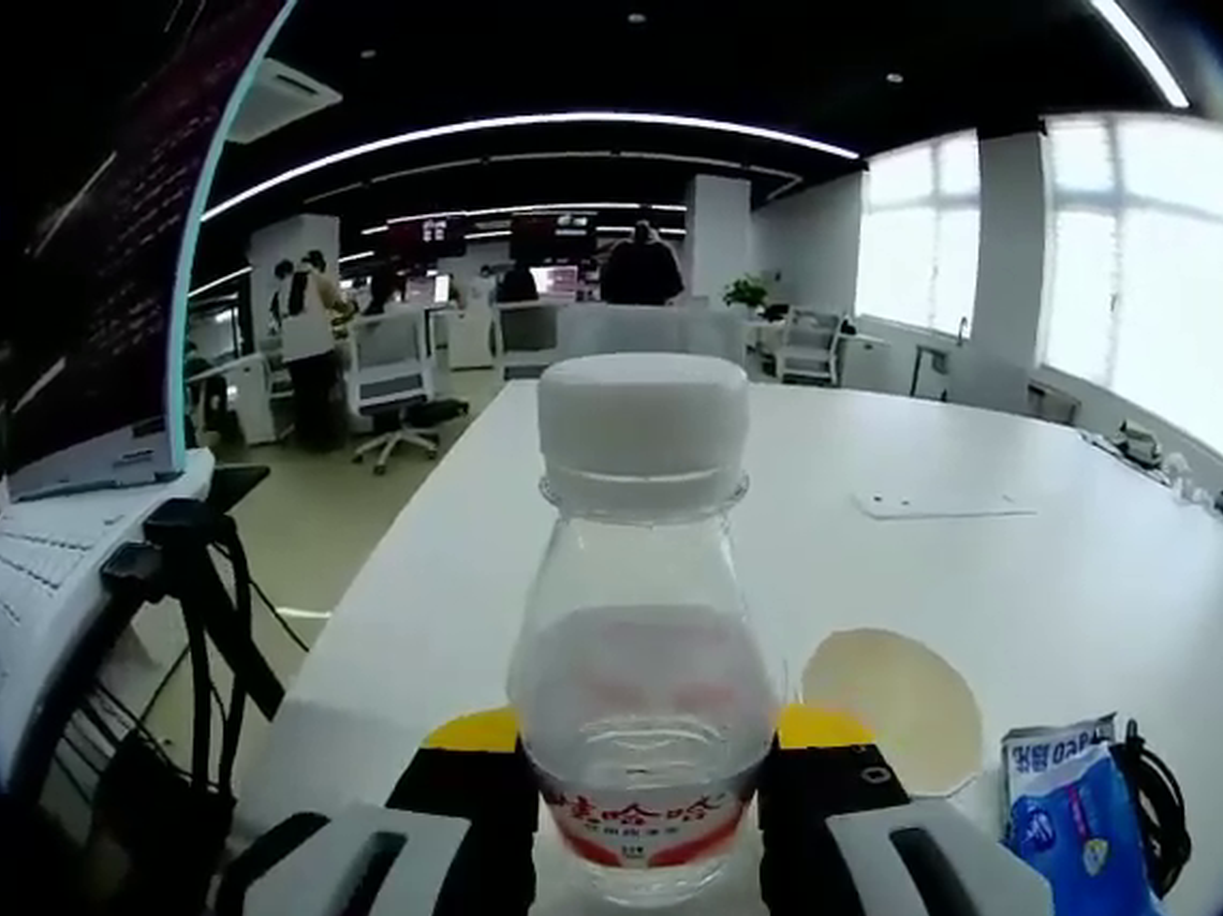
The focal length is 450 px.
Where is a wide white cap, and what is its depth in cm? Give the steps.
Location: (642, 430)
Endpoints: (541, 436), (745, 436)
Size in the image = 745 - 541 = 204 px
True size ~ 2.9 cm
Distance from the camera = focal length * true size / size in the image = 450 * 2.9 / 204 = 6.4 cm
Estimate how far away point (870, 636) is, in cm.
14.7
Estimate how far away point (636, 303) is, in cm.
244.6
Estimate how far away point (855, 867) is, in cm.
4.4
